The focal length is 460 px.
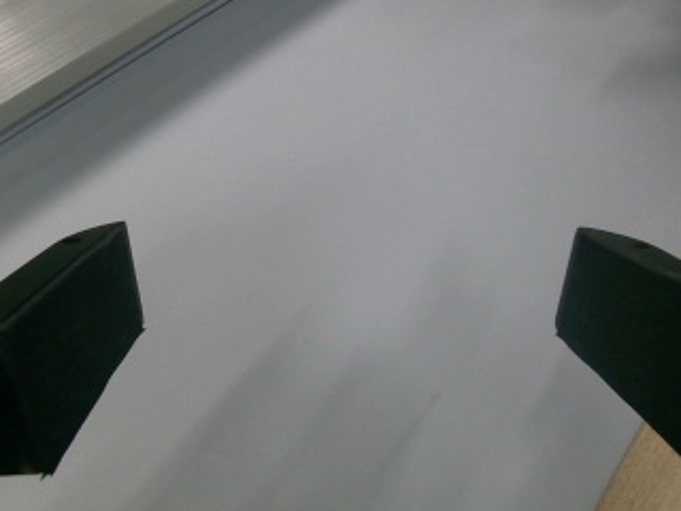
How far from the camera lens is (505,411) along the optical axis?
0.128 meters

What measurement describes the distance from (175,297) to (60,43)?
0.137m

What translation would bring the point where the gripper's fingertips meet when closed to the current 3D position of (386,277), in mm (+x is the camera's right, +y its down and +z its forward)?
(10, 5, 39)

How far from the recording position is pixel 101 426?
0.126 meters

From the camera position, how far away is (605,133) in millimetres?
184

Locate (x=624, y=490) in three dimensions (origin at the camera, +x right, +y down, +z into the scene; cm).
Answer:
(7.1, 5.9, 11.9)

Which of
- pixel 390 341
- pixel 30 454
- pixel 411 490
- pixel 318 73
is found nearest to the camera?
pixel 30 454

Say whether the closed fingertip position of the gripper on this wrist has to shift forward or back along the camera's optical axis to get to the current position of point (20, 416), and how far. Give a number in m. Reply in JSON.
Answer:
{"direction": "back", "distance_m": 0.050}

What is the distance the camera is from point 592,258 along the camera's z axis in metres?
0.085

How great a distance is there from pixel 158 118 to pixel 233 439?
13.7 cm

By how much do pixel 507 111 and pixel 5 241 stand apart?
0.198 m

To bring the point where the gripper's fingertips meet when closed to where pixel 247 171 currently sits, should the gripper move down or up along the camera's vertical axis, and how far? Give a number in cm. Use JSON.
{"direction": "up", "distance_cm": 3.4}

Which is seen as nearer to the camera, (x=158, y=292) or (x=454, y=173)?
(x=158, y=292)

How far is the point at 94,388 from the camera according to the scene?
0.080 meters

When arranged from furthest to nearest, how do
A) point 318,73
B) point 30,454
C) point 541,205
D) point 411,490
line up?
point 318,73 > point 541,205 > point 411,490 > point 30,454

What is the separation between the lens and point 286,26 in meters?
0.224

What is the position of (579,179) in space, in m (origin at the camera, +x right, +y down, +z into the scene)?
(0.087, -0.028, 0.172)

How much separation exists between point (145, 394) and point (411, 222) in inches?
3.99

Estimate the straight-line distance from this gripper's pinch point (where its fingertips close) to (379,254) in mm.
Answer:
44

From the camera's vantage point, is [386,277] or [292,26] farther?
[292,26]

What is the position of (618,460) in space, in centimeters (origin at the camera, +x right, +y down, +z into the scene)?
(7.1, 5.3, 12.2)

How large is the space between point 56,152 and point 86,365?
0.463 feet

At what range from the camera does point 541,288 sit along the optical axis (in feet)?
0.487

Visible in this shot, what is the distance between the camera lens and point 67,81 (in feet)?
0.623

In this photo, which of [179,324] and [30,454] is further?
[179,324]

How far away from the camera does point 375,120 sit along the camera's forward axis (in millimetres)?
189

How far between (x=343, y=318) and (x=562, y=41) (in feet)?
0.556
